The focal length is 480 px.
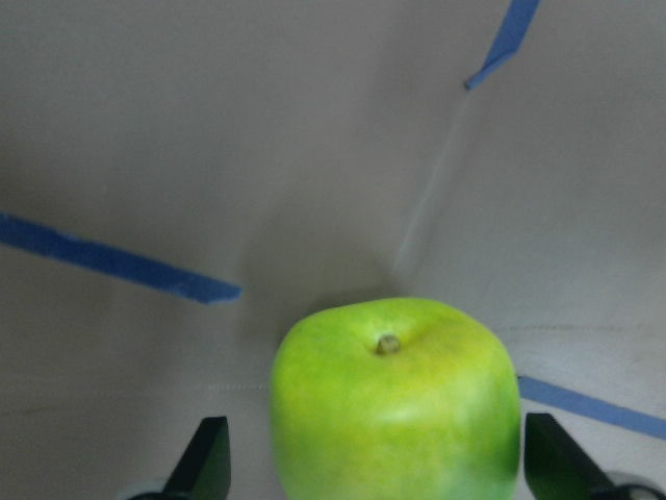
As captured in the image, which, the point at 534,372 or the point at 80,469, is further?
the point at 534,372

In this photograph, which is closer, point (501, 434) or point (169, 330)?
point (501, 434)

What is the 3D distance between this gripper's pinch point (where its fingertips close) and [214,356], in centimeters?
6.5

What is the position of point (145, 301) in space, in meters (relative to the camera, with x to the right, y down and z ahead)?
(-0.068, 0.018, 0.173)

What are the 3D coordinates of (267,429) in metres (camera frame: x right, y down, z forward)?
(-0.027, 0.072, 0.196)

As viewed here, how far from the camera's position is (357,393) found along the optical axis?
0.135 meters

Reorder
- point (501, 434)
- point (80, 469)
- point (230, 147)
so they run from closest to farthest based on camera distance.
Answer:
point (501, 434)
point (230, 147)
point (80, 469)

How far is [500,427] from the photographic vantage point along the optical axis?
0.450 feet

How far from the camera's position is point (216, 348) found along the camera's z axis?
182 mm

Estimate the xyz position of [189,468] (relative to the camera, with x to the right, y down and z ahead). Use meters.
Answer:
(-0.035, 0.052, 0.116)

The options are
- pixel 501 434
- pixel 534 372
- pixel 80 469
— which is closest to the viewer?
pixel 501 434

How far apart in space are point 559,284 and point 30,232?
0.200m

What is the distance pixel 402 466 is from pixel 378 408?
16 mm

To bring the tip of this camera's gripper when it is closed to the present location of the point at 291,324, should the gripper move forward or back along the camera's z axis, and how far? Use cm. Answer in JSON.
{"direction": "forward", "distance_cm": 2.5}

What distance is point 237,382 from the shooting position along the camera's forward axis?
0.616 feet

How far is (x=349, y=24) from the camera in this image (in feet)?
0.525

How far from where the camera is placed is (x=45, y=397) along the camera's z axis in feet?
0.575

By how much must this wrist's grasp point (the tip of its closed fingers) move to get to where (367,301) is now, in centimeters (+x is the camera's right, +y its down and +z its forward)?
(0.0, -3.8, 2.8)

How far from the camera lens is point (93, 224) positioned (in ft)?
0.533

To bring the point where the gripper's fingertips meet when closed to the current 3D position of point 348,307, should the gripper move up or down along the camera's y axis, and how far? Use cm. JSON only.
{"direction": "up", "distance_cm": 3.8}

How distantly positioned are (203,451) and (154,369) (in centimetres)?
6.6

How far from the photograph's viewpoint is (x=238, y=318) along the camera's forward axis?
181 mm

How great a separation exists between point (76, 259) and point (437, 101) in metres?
0.137

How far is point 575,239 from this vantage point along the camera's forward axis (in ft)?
0.648

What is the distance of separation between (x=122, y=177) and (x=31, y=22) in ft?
0.168

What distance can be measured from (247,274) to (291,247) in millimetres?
19

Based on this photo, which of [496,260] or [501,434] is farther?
[496,260]
